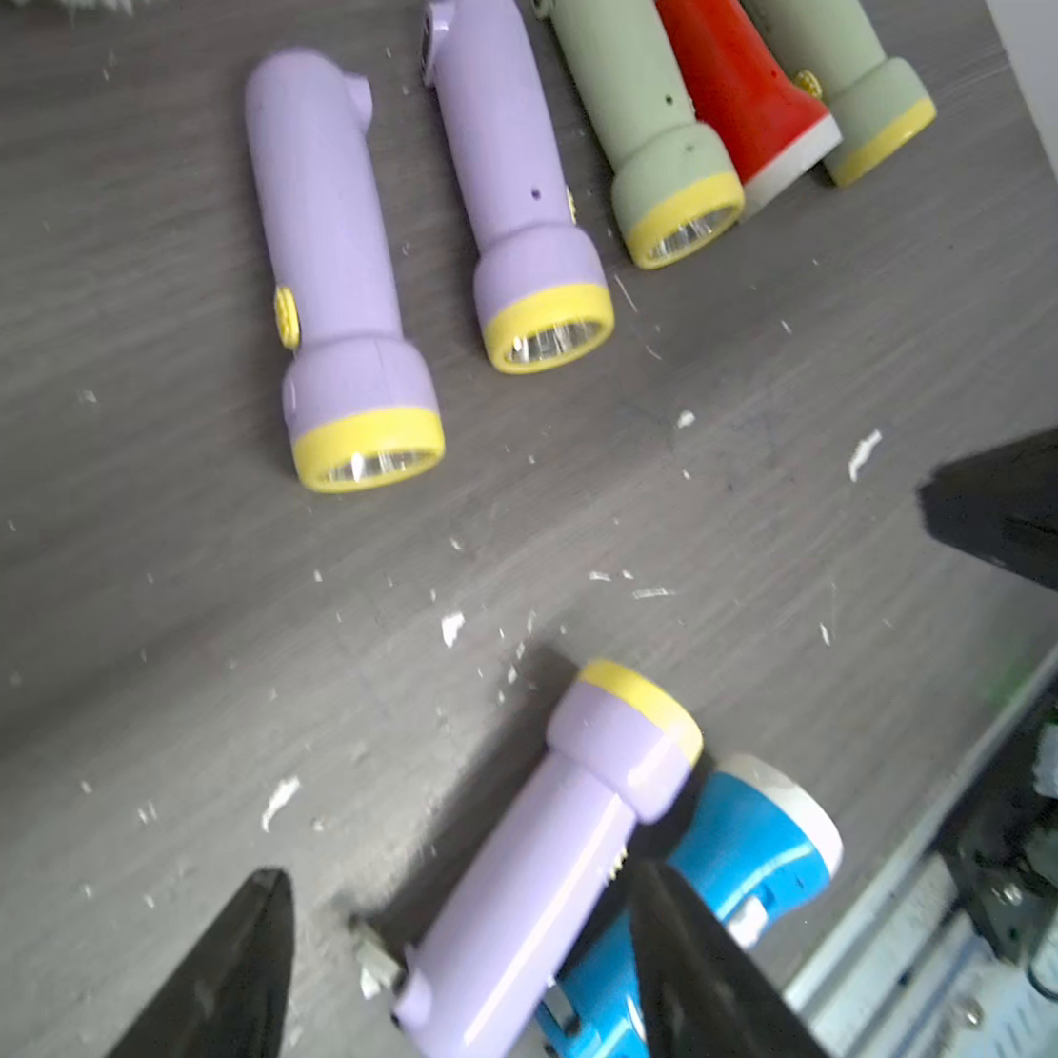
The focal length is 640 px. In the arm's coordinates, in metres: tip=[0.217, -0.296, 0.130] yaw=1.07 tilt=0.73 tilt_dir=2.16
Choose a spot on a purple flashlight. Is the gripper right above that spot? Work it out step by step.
Purple flashlight: pixel (362, 416)
Where the gripper would land: (311, 776)
Gap right in the image ≈ 0.002 m
Gap up in the image ≈ 0.096 m
Image right, in the arm's axes = (cos(yaw), sin(yaw)) = (cos(1.07), sin(1.07)) = (0.480, 0.877)
Image up, in the arm's axes = (-sin(yaw), cos(yaw)) = (-0.877, 0.480)
Move = gap right × image right + gap up × image up = 0.002 × (0.480, 0.877) + 0.096 × (-0.877, 0.480) = (-0.083, 0.048) m
New position = tip + move = (0.217, -0.296) + (-0.083, 0.048) = (0.134, -0.248) m
Length of the move = √((-0.083)² + 0.048²) = 0.096 m
Lined up (within 0.02 m)? 0.096 ≥ 0.02, so no
